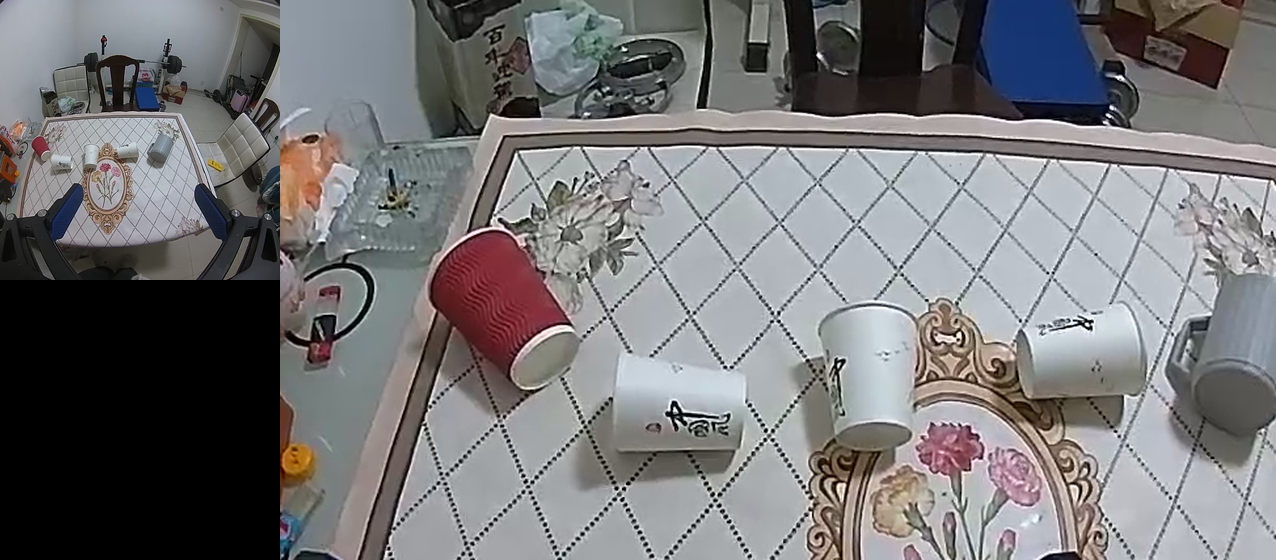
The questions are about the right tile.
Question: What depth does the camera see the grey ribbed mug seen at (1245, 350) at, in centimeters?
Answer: 48.9 centimeters

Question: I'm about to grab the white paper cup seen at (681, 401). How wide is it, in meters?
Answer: 0.061 meters

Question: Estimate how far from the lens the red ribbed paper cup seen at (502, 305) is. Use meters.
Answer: 0.592 meters

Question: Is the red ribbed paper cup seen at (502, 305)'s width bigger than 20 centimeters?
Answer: nope

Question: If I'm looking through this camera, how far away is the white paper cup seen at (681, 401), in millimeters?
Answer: 535 millimeters

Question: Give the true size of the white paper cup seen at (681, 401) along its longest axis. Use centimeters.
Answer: 9.2 centimeters

